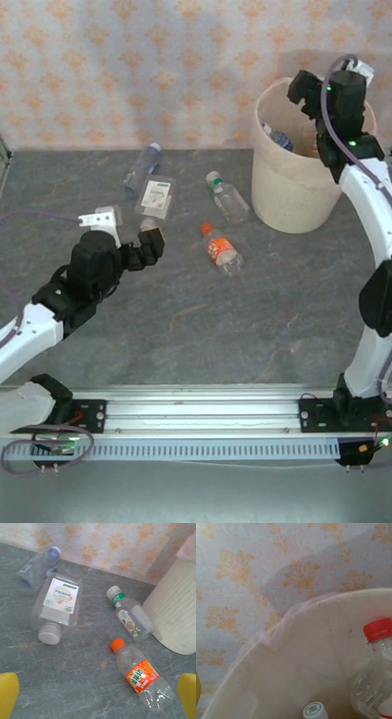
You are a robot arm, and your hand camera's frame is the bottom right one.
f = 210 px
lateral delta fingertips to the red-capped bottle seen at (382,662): Right 8.0 cm.
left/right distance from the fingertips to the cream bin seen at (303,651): Right 0.4 cm.
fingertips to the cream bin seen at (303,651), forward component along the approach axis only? 12.2 cm.
